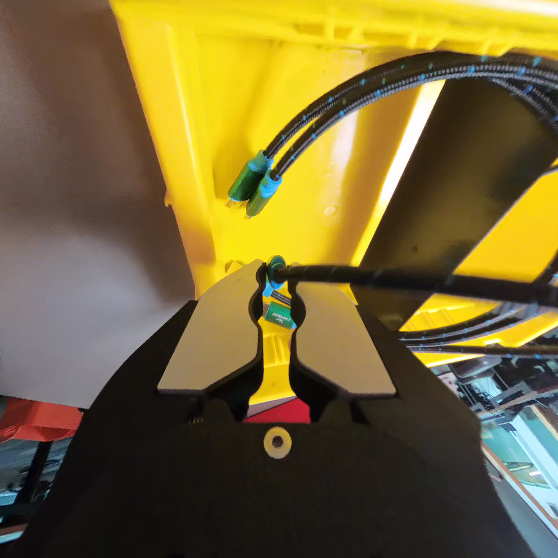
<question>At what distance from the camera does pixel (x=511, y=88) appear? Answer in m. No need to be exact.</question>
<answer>0.08 meters</answer>
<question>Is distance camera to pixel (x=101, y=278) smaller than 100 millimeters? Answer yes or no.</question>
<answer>no</answer>
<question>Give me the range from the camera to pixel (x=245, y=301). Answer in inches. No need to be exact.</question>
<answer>4 inches</answer>
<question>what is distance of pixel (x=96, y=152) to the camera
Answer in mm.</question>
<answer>129 millimeters</answer>
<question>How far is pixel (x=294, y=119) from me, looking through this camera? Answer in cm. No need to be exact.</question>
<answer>11 centimeters</answer>
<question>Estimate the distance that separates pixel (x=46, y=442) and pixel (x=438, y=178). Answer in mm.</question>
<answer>3598 millimeters</answer>
